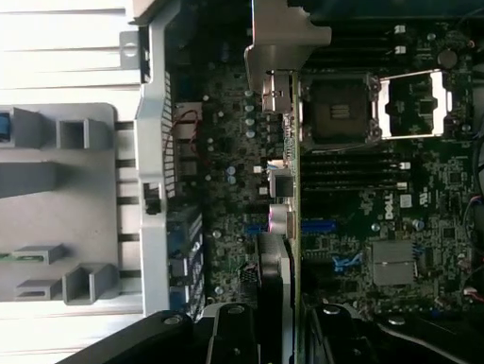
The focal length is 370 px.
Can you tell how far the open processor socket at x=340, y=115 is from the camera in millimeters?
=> 373 mm
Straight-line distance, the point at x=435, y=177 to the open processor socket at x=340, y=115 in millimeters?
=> 120 mm
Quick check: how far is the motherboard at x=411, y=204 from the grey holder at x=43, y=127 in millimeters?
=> 395 mm
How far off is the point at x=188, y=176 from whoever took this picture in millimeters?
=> 369 mm
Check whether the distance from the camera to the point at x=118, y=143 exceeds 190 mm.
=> Yes
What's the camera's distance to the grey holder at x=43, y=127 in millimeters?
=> 396 mm
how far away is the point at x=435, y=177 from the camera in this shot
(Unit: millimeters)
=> 378 mm
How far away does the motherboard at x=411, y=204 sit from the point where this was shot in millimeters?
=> 380 mm
